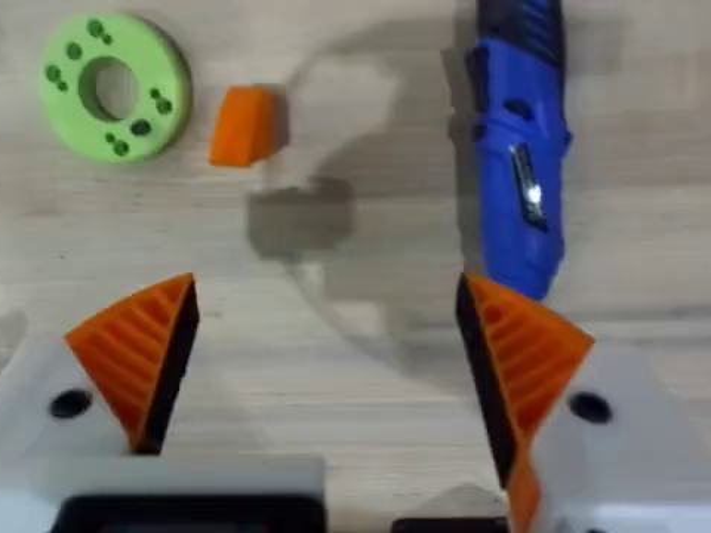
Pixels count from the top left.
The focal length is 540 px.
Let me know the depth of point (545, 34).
29.5 centimeters.
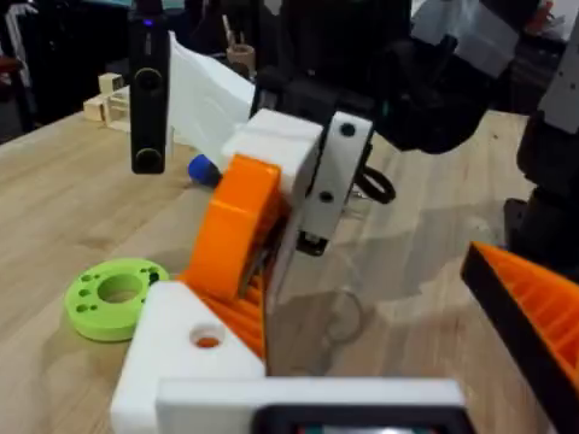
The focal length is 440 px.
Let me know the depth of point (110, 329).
33.5 centimeters.
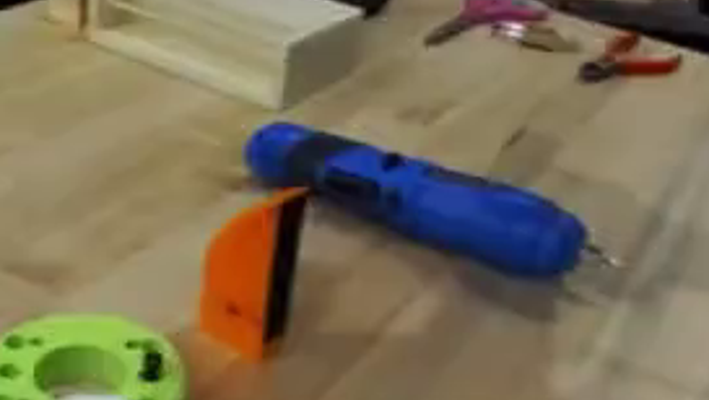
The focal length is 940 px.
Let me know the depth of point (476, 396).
44.0 centimeters.
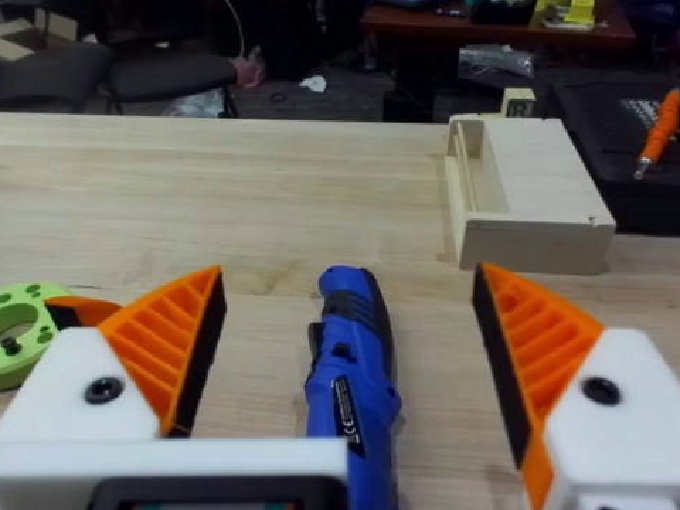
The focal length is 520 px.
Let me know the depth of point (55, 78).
176.1 centimeters.
